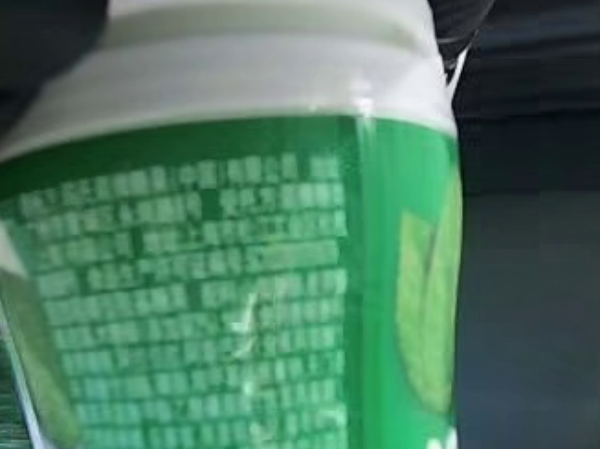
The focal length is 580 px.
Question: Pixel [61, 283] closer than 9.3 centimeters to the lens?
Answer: Yes.

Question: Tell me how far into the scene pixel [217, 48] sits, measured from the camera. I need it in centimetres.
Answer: Approximately 6.1 centimeters.

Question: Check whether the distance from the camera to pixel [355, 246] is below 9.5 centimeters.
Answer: Yes.

